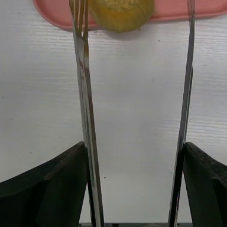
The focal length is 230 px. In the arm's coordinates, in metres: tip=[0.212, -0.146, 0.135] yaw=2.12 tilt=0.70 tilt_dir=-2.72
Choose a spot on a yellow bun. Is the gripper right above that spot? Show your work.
Yellow bun: pixel (120, 1)
Going straight down, the gripper lands at: (129, 114)
Offset right in the picture ≈ -0.007 m
Offset up in the picture ≈ 0.107 m
Picture right, in the arm's axes = (cos(yaw), sin(yaw)) = (cos(2.12), sin(2.12)) = (-0.522, 0.853)
Picture up, in the arm's axes = (-sin(yaw), cos(yaw)) = (-0.853, -0.522)
Move = offset right · picture right + offset up · picture up = -0.007 · (-0.522, 0.853) + 0.107 · (-0.853, -0.522) = (-0.088, -0.062) m
Target = tip + move = (0.212, -0.146) + (-0.088, -0.062) = (0.124, -0.208) m
Length of the move = √((-0.088)² + (-0.062)²) = 0.108 m
Lined up (within 0.02 m)? 0.108 ≥ 0.02, so no
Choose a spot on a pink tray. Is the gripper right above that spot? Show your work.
Pink tray: pixel (214, 1)
Going straight down, the gripper lands at: (129, 114)
Offset right in the picture ≈ 0.095 m
Offset up in the picture ≈ 0.123 m
Picture right, in the arm's axes = (cos(yaw), sin(yaw)) = (cos(2.12), sin(2.12)) = (-0.522, 0.853)
Picture up, in the arm's axes = (-sin(yaw), cos(yaw)) = (-0.853, -0.522)
Move = offset right · picture right + offset up · picture up = 0.095 · (-0.522, 0.853) + 0.123 · (-0.853, -0.522) = (-0.155, 0.017) m
Target = tip + move = (0.212, -0.146) + (-0.155, 0.017) = (0.057, -0.129) m
Length of the move = √((-0.155)² + 0.017²) = 0.156 m
Lined up (within 0.02 m)? 0.156 ≥ 0.02, so no
